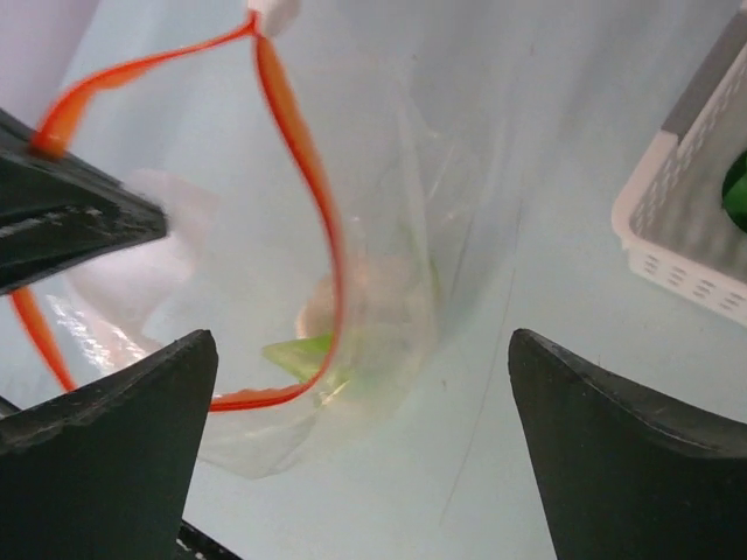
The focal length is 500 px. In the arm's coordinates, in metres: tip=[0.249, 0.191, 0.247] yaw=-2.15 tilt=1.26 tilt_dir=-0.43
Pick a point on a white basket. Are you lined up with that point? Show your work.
White basket: pixel (714, 105)
Going straight down, the gripper lands at: (505, 406)
Offset right in the image ≈ 0.148 m
Offset up in the image ≈ 0.165 m
Image right, in the arm's axes = (cos(yaw), sin(yaw)) = (cos(-2.15), sin(-2.15)) = (-0.547, -0.837)
Image up, in the arm's axes = (-sin(yaw), cos(yaw)) = (0.837, -0.547)
Move = offset right × image right + offset up × image up = 0.148 × (-0.547, -0.837) + 0.165 × (0.837, -0.547) = (0.057, -0.214) m
New position = tip + move = (0.249, 0.191) + (0.057, -0.214) = (0.306, -0.023) m
Distance to move = √(0.057² + (-0.214)²) = 0.221 m
Lined up (within 0.02 m)? 0.221 ≥ 0.02, so no
